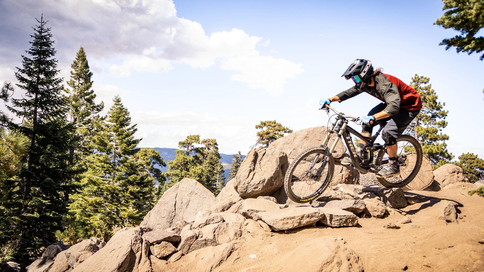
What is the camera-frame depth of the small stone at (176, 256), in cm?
493.9
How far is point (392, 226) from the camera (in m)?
5.102
